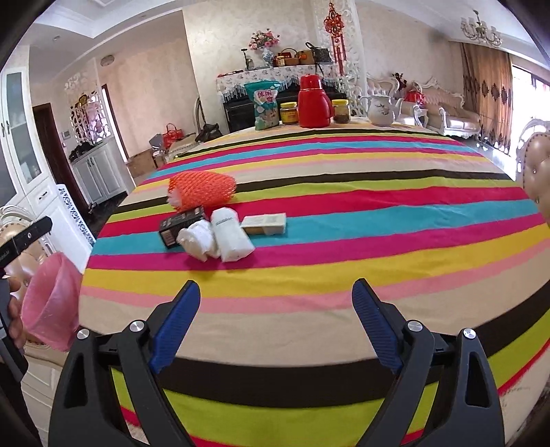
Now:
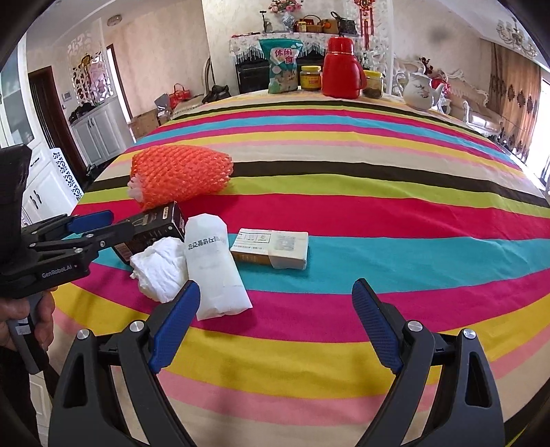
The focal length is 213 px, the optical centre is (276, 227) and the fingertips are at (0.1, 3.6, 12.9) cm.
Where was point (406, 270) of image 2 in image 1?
[352, 228]
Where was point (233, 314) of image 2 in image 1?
[245, 254]
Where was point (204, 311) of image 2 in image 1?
[227, 253]
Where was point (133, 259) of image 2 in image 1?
[183, 230]
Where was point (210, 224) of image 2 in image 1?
[228, 211]
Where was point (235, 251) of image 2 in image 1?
[243, 227]
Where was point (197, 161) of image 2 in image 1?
[214, 180]
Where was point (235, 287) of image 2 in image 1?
[246, 241]
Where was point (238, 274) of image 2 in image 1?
[246, 235]
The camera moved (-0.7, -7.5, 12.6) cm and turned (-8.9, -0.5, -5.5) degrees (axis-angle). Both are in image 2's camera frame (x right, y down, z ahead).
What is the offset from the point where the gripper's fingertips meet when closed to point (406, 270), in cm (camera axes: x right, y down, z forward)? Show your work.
In image 1: (352, 228)
Lens distortion: too large to triangulate
Depth ≈ 17.1 cm
Right of the camera ≈ 12.3 cm
Down from the camera ≈ 4.2 cm
Offset = (right, down, depth) − fingertips = (12.3, 4.2, 17.1) − (0.1, 3.6, 12.9) = (12.2, 0.6, 4.2) cm
Between the fingers? no
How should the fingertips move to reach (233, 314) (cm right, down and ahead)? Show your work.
In image 1: (245, 254)
Lens distortion: small
With the camera's turn undone = (245, 254) rotated by (8.9, 0.5, 5.5) degrees = (246, 218)
Shift in y = 218 − 314 = -96 px
Pixels from centre = 218 − 227 = -9 px
Depth = (focal length × move down − pixels from centre × move ahead) / shift = (213 × (-7.5) − (-9) × 12.6) / (-96) = (-1597.5 − (-113.4)) / (-96) = -1484.1 / (-96) = 15.5 cm
Right of the camera ≈ -3.4 cm
Down from the camera ≈ 6.9 cm
Offset = (right, down, depth) − fingertips = (-3.4, 6.9, 15.5) − (0.1, 3.6, 12.9) = (-3.5, 3.3, 2.6) cm
Between the fingers? no
